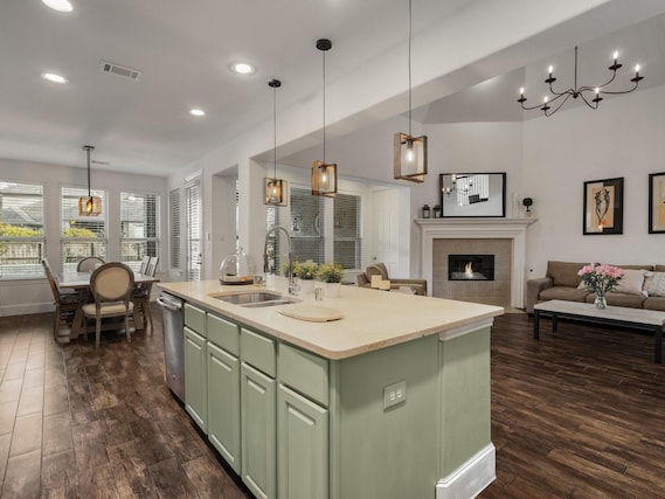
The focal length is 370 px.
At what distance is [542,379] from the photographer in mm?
3202

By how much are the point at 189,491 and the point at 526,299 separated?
5.71 m

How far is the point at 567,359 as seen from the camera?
3.74 meters

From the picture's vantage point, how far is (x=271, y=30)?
2523 millimetres

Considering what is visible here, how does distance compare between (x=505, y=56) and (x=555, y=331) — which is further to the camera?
(x=555, y=331)

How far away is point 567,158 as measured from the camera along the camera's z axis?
6109 millimetres

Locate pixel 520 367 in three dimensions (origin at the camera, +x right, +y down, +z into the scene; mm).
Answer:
(1804, 1130, 3496)

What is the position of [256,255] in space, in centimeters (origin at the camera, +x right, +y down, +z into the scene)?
(-96, 7, 471)

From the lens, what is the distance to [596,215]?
5.79 m

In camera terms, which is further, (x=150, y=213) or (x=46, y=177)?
(x=150, y=213)

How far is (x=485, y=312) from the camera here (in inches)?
70.6

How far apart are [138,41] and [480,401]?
3.20 meters

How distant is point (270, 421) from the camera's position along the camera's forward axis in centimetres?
154

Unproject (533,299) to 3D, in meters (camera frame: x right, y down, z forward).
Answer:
(3.15, 0.79, 5.71)

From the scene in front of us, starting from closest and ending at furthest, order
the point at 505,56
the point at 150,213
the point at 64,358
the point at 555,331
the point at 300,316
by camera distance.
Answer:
the point at 300,316, the point at 505,56, the point at 64,358, the point at 555,331, the point at 150,213

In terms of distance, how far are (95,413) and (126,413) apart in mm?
220

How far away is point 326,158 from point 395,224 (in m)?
2.24

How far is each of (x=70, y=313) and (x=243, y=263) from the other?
3.70 meters

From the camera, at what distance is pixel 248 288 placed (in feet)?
9.33

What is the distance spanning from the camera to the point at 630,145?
5461 millimetres

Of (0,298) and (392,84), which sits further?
(0,298)

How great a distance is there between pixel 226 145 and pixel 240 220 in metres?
1.22

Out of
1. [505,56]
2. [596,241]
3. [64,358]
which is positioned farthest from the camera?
[596,241]
